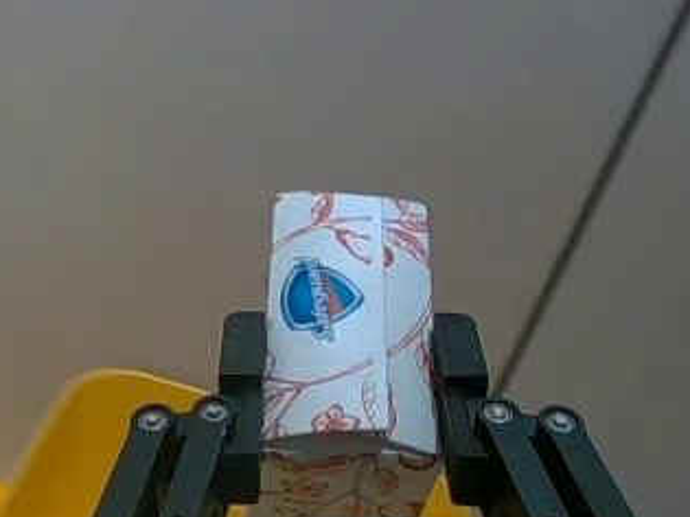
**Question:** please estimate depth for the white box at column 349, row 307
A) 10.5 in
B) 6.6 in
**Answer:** B)

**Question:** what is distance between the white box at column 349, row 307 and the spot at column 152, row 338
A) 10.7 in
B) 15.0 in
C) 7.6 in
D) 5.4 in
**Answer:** A)

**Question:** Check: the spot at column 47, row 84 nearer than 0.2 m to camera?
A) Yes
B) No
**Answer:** B)

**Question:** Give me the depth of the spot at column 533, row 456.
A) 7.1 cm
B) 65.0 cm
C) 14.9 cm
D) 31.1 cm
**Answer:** C)

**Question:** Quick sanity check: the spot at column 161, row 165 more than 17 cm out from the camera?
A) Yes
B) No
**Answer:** A)

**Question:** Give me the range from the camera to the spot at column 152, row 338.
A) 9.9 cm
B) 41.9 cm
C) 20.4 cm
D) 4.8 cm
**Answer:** B)

